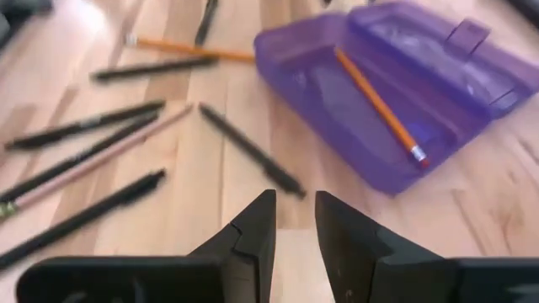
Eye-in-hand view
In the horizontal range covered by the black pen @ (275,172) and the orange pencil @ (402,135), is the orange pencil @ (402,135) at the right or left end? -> Right.
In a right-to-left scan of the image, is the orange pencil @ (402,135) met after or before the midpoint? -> Before.
